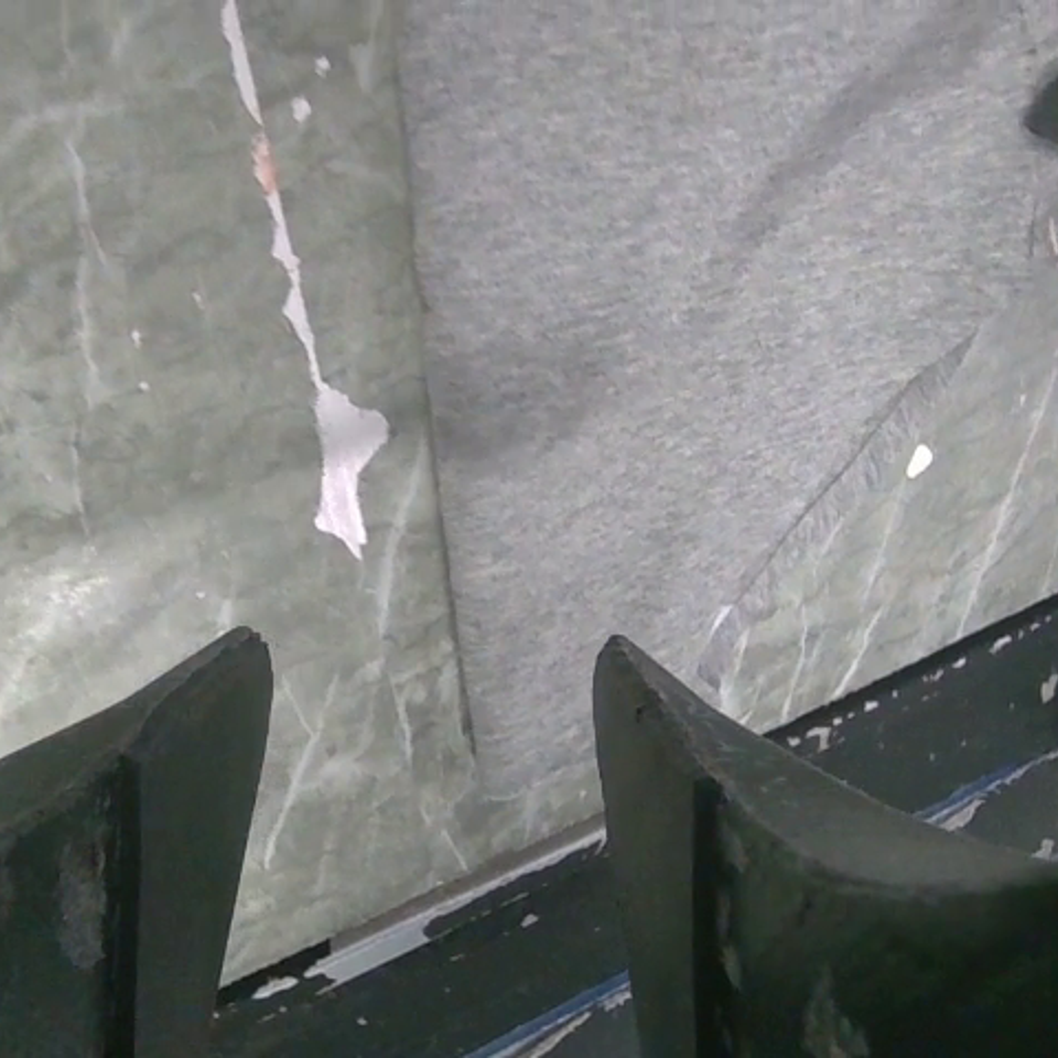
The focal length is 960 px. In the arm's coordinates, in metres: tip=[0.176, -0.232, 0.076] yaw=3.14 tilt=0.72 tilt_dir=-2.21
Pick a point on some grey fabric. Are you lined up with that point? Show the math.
Grey fabric: pixel (732, 186)
Going straight down, the gripper lands at: (299, 526)
Gap right in the picture ≈ 0.106 m
Gap up in the picture ≈ 0.071 m
Picture right, in the arm's axes = (cos(yaw), sin(yaw)) = (cos(3.14), sin(3.14)) = (-1.000, 0.002)
Picture up, in the arm's axes = (-sin(yaw), cos(yaw)) = (-0.002, -1.000)
Move = gap right × picture right + gap up × picture up = 0.106 × (-1.000, 0.002) + 0.071 × (-0.002, -1.000) = (-0.106, -0.071) m
New position = tip + move = (0.176, -0.232) + (-0.106, -0.071) = (0.070, -0.303) m
Distance to move = √((-0.106)² + (-0.071)²) = 0.128 m
Lined up (within 0.02 m)? 0.128 ≥ 0.02, so no
